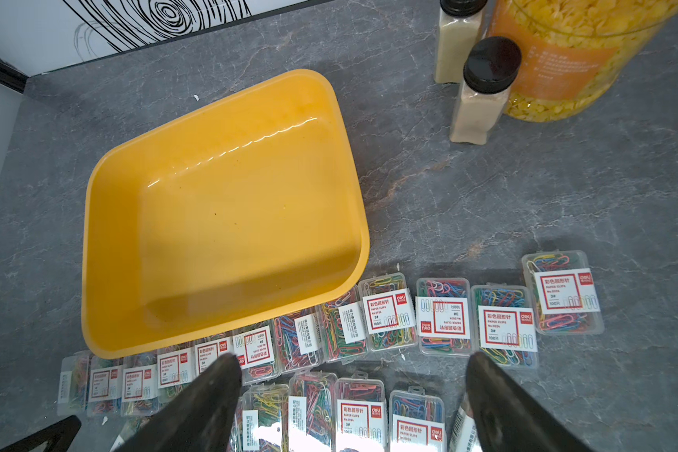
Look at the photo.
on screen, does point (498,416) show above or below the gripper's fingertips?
below

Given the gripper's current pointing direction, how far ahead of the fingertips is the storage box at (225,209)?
27 cm

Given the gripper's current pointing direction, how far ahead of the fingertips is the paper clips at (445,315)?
13 cm

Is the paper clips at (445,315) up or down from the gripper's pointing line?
down

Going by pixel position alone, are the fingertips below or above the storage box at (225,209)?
below

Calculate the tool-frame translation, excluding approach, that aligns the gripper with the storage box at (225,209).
left by 18 cm, then down by 7 cm

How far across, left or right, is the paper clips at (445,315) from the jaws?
right by 9 cm

